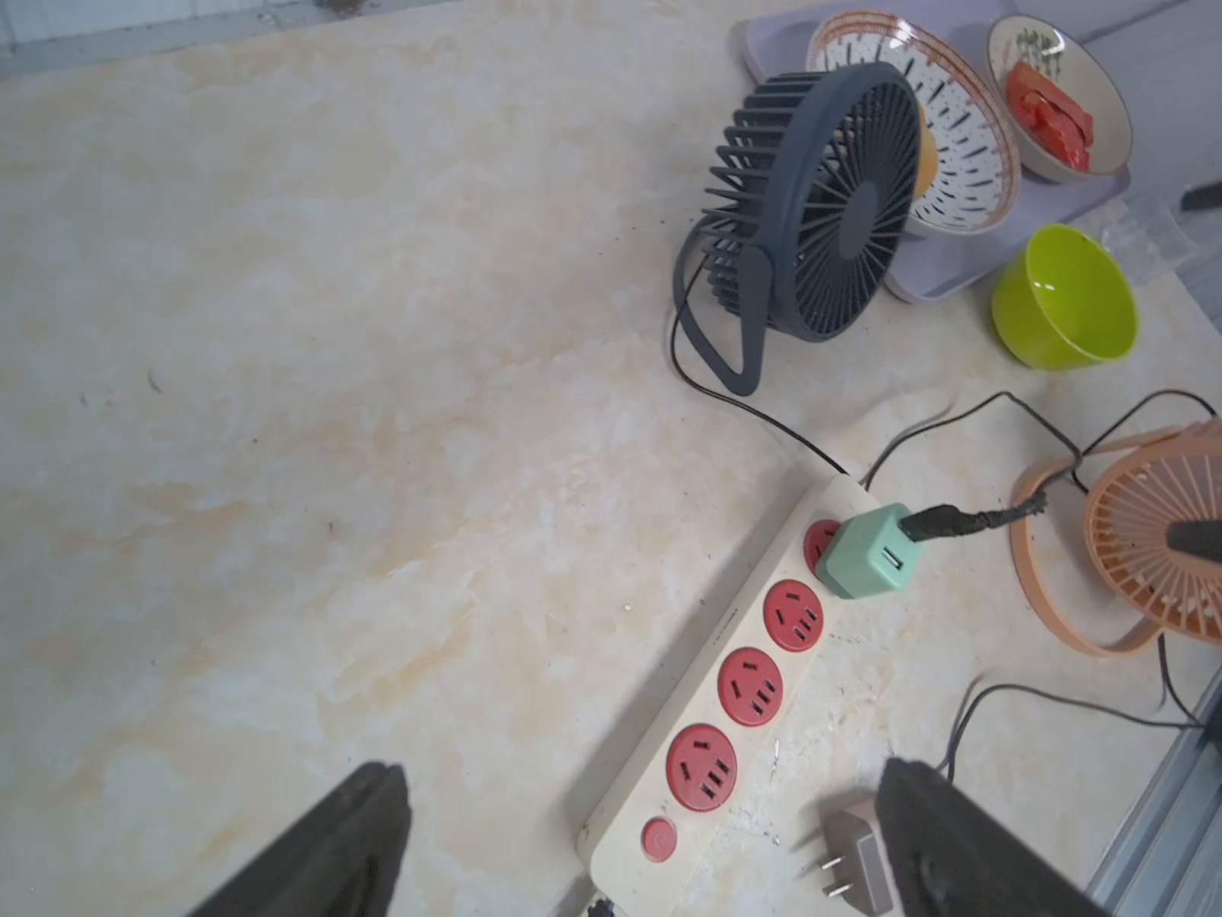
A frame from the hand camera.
The direct distance between the green bowl seen at (1063, 302) and the dark blue-grey desk fan seen at (821, 199) works out to 31.2 cm.
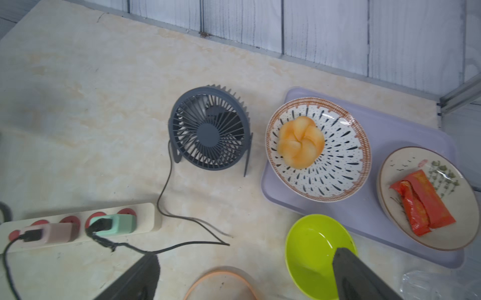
The direct distance between the tray seen at (364, 215) and the dark desk fan seen at (210, 130) works out to 32.1 cm.
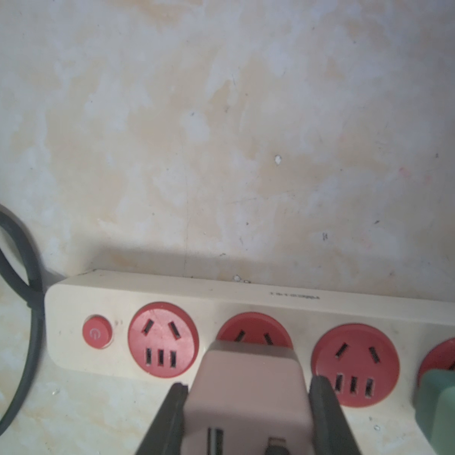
The direct distance between the small red-orange button seen at (98, 333) and the pink adapter seen at (251, 371) works out to 7.2 cm.
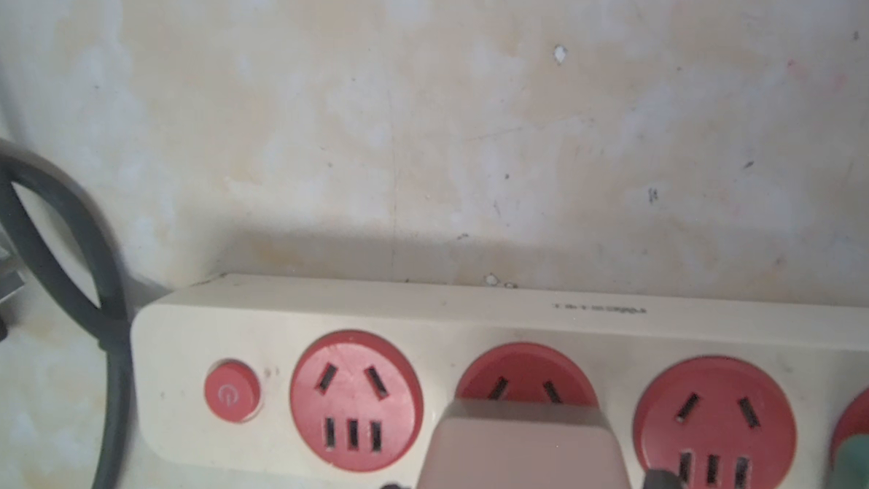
The direct distance between the small orange button seen at (232, 392) and the pale pink square adapter block seen at (521, 459) works out to 8.2 cm.
